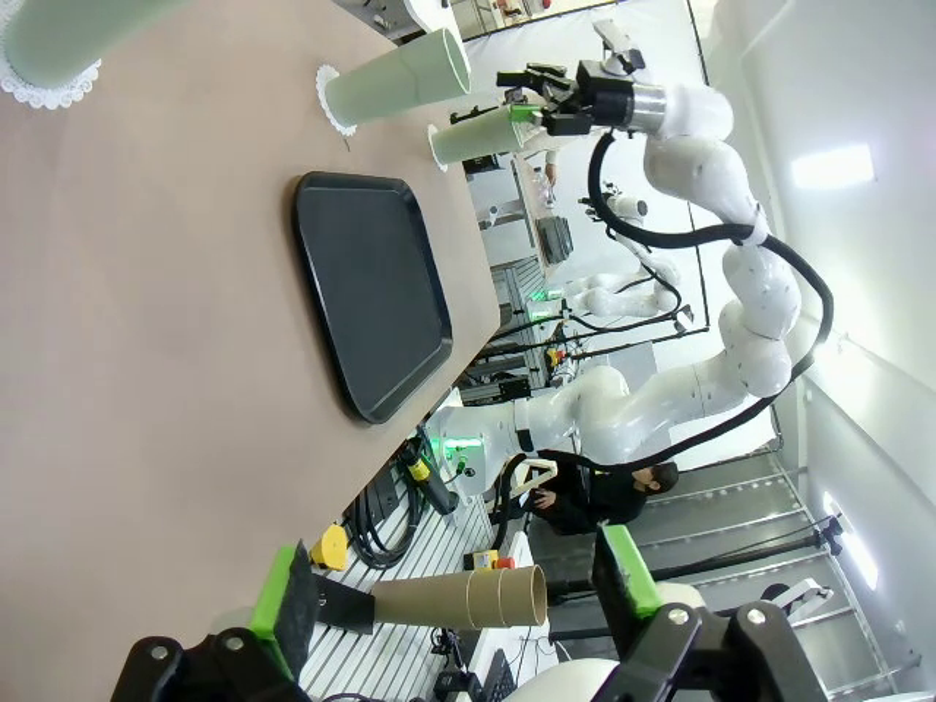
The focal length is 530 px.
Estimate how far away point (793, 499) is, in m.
3.59
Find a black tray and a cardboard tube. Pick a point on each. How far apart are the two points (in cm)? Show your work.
Black tray: at (373, 293), depth ≈ 60.1 cm
Cardboard tube: at (455, 597), depth ≈ 65.4 cm
Difference in the image plane ≈ 40.0 cm
Depth difference = 65.4 - 60.1 = 5.3 cm
Distance = √(difference in the image plane² + depth difference²) = √(40.0² + 5.3²) = 40.3 cm
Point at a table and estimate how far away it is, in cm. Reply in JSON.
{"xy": [148, 411], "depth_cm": 26.9}
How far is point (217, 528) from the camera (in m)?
0.30
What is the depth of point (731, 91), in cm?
323.7
